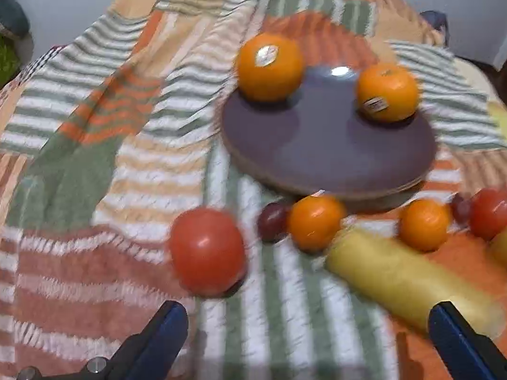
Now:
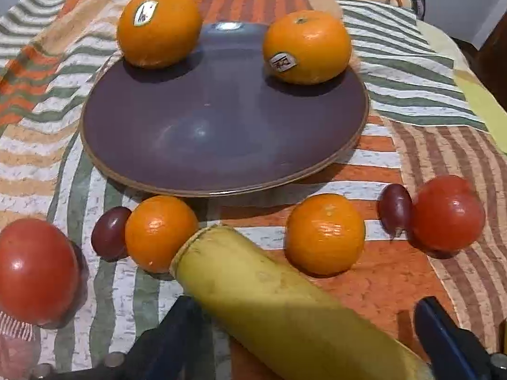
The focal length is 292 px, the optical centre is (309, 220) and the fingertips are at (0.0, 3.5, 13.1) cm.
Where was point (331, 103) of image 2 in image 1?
[411, 136]
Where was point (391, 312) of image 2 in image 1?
[470, 274]
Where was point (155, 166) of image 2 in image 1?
[297, 175]
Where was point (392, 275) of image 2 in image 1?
[466, 252]
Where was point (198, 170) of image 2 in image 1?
[330, 180]
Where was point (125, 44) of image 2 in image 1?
[245, 80]
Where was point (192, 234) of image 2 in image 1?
[346, 221]
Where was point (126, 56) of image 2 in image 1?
[242, 89]
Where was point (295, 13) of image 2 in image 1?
[378, 66]
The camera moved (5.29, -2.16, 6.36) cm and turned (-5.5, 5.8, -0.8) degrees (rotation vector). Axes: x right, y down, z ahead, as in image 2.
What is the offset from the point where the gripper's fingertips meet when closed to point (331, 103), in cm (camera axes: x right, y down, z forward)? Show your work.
Same point in image 1: (411, 136)
Lens distortion: too large to triangulate
Estimated depth ≈ 18.3 cm
Right of the camera ≈ 1.5 cm
Down from the camera ≈ -7.8 cm
From the fingertips = (right, down, depth) - fingertips = (1.5, -7.8, 18.3) - (0.0, 3.5, 13.1) = (1.5, -11.3, 5.2) cm
Between the fingers? no
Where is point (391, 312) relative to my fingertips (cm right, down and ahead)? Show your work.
Same point in image 1: (470, 274)
Lens distortion: large, but it has little effect on this depth
Corrected for the turn = (470, 274) rotated by (5.5, -5.8, 0.8) degrees = (431, 245)
Parallax in y = 245 - 312 = -67 px
Pixels from centre = 245 - 220 = 25 px
Depth = (focal length * move down - pixels from centre * move ahead) / parallax = (292 * (-2.16) - 25 * 6.36) / (-67) = (-630.72 - 159) / (-67) = -789.72 / (-67) = 11.8 cm
Right of the camera ≈ 3.6 cm
Down from the camera ≈ 4.0 cm
From the fingertips = (right, down, depth) - fingertips = (3.6, 4.0, 11.8) - (0.0, 3.5, 13.1) = (3.6, 0.5, -1.3) cm
Between the fingers? maybe
